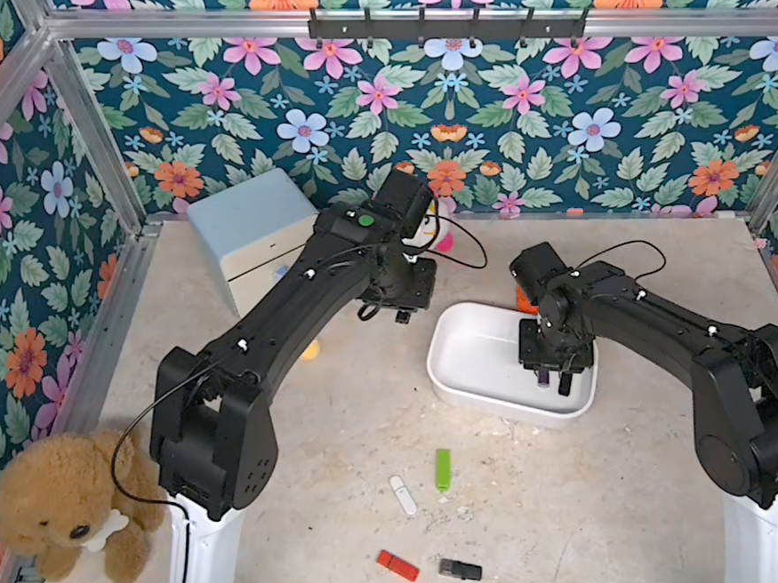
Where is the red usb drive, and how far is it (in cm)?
(404, 569), 83.5 cm
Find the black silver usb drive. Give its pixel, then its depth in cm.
(453, 568), 83.3 cm
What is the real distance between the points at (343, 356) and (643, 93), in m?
0.649
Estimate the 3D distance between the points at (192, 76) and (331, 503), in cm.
68.9
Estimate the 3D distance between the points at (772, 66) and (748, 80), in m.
0.038
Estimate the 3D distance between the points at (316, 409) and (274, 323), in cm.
44.9
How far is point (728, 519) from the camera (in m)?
0.614
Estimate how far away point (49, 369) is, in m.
1.007
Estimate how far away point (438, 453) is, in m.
0.930
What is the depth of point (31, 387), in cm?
96.4
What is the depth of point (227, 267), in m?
0.974
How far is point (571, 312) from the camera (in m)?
0.744
